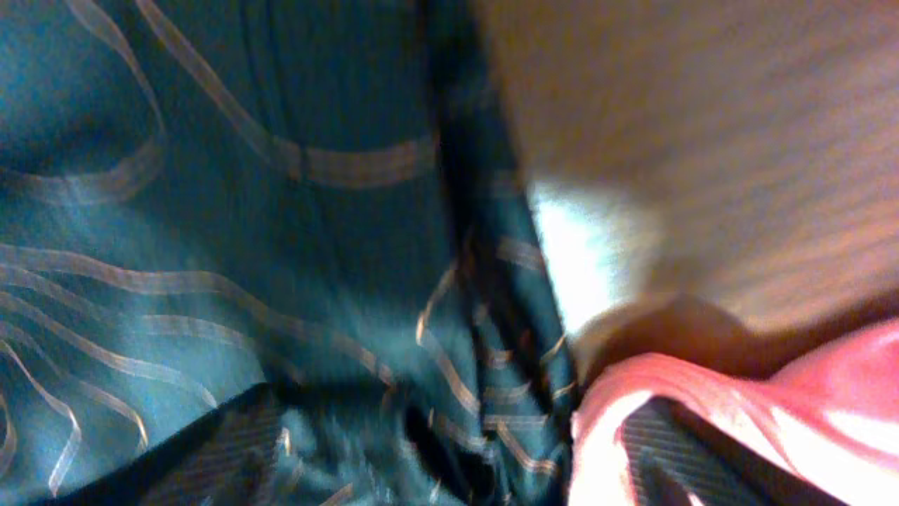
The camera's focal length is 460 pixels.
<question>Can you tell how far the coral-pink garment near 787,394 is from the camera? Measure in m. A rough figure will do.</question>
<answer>It's roughly 0.09 m from the lens.</answer>
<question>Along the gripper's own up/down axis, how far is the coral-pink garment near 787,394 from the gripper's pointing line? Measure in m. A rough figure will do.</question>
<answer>Target offset 0.01 m up.</answer>
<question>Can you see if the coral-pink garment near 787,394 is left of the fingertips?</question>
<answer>no</answer>
